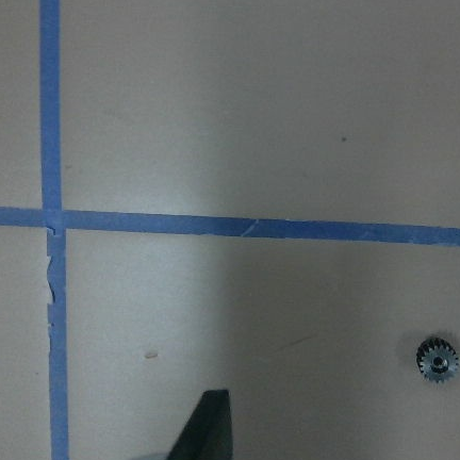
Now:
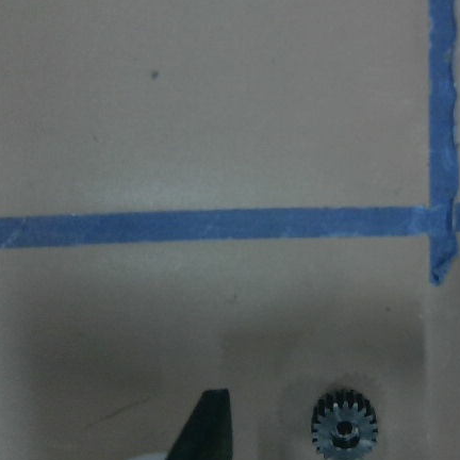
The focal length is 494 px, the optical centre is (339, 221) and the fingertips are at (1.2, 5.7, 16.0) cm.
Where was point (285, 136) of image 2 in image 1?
[417, 182]
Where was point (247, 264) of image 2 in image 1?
[387, 257]
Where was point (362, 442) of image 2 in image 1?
[450, 369]
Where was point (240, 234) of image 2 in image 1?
[384, 239]
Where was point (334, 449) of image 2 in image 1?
[432, 373]
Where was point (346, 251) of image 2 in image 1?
[447, 254]
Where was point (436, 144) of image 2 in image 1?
out of view
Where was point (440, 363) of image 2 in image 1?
out of view
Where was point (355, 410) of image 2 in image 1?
[447, 350]
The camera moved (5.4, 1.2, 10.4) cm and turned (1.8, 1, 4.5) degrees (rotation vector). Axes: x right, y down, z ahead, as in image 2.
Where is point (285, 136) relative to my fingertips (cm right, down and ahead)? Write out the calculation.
Same point in image 1: (417, 182)
Lens distortion: small
Corrected for the turn = (417, 182) rotated by (-1.8, -1, -4.5) degrees = (405, 192)
Shift in x = 405 - 285 = 120 px
Pixels from centre = 405 - 339 = 66 px
Depth = (focal length * move right - pixels from centre * move ahead) / shift = (494 * 5.4 - 66 * 10.4) / 120 = (2667.6 - 686.4) / 120 = 1981.2 / 120 = 16.5 cm
Right of the camera = (x - centre x) * depth / focal length = (285 - 339) * 16.5 / 494 = -1.8 cm
Down from the camera = (y - centre y) * depth / focal length = (136 - 221) * 16.5 / 494 = -2.8 cm
From the fingertips = (right, down, depth) - fingertips = (-1.8, -2.8, 16.5) - (1.2, 5.7, 16.0) = (-3.0, -8.5, 0.5) cm
Between the fingers? no
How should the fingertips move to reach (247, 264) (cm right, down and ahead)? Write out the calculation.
Same point in image 1: (387, 257)
Lens distortion: small
Corrected for the turn = (387, 257) rotated by (-1.8, -1, -4.5) degrees = (382, 269)
Shift in x = 382 - 247 = 135 px
Pixels from centre = 382 - 339 = 43 px
Depth = (focal length * move right - pixels from centre * move ahead) / shift = (494 * 5.4 - 43 * 10.4) / 135 = (2667.6 - 447.2) / 135 = 2220.4 / 135 = 16.4 cm
Right of the camera = (x - centre x) * depth / focal length = (247 - 339) * 16.4 / 494 = -3.1 cm
Down from the camera = (y - centre y) * depth / focal length = (264 - 221) * 16.4 / 494 = 1.4 cm
From the fingertips = (right, down, depth) - fingertips = (-3.1, 1.4, 16.4) - (1.2, 5.7, 16.0) = (-4.3, -4.3, 0.4) cm
Between the fingers? no
